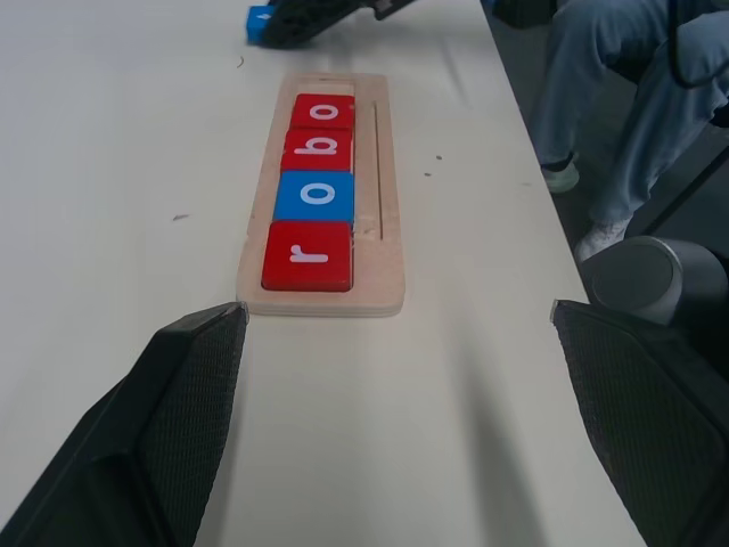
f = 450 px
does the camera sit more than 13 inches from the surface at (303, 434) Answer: no
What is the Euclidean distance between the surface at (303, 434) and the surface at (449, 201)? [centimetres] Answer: Straight-line distance, the surface at (303, 434) to the surface at (449, 201): 13.5 centimetres.
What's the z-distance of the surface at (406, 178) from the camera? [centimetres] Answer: From the viewpoint of this photo, the surface at (406, 178) is 23.8 centimetres away.
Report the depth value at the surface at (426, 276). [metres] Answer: The estimated depth of the surface at (426, 276) from the camera is 0.195 metres.
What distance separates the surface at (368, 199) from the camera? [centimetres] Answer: From the viewpoint of this photo, the surface at (368, 199) is 21.7 centimetres away.
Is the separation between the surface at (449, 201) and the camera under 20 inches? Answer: yes
